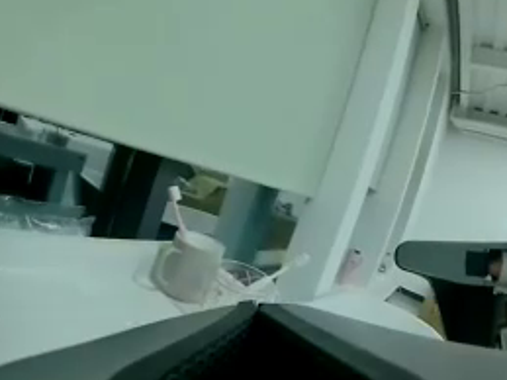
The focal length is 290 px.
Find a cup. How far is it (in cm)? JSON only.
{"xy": [186, 265], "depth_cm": 42.8}
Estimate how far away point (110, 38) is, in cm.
50.2
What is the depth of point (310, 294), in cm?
129.2
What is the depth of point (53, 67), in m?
0.440
